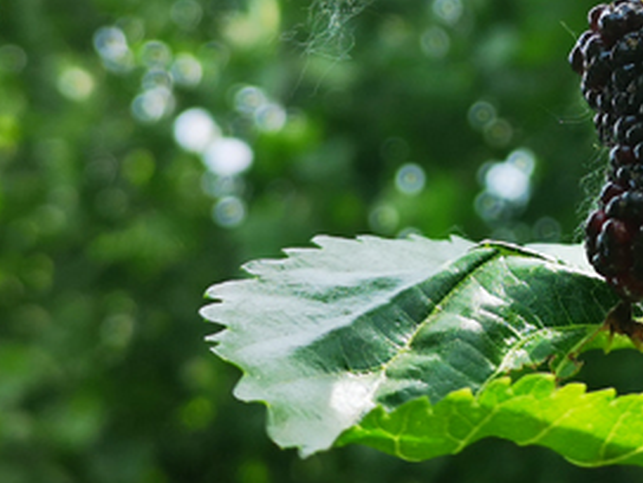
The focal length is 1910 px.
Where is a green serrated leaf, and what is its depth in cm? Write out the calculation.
Position in the image: (407, 337)
Endpoints: (213, 346), (601, 323)
Apparent span = sqrt((601 - 213)^2 + (346 - 323)^2) = 389 px
True span: about 3.2 cm
Depth = focal length * true span / apparent span = 1910 * 3.2 / 389 = 15.7 cm
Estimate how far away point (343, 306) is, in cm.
16.0
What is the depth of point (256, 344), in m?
0.151
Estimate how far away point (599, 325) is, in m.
0.165
